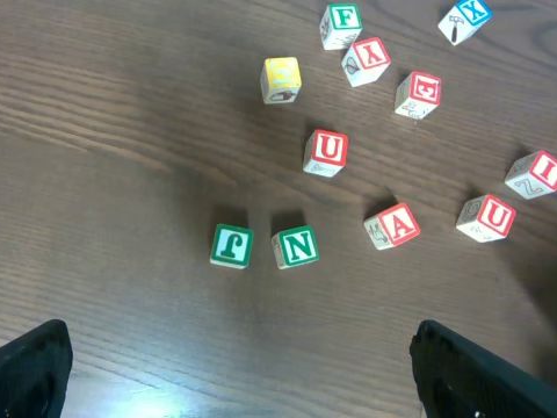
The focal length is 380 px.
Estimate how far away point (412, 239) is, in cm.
35.2
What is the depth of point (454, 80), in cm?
39.8
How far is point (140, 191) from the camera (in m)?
0.339
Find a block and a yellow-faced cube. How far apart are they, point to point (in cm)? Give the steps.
Block: pixel (535, 175), depth ≈ 34.5 cm
Yellow-faced cube: pixel (280, 80), depth ≈ 34.6 cm
Difference in the image plane ≈ 25.2 cm
Depth difference = 34.6 - 34.5 = 0.1 cm
Total distance = sqrt(difference in the image plane^2 + depth difference^2) = sqrt(25.2^2 + 0.1^2) = 25.2 cm
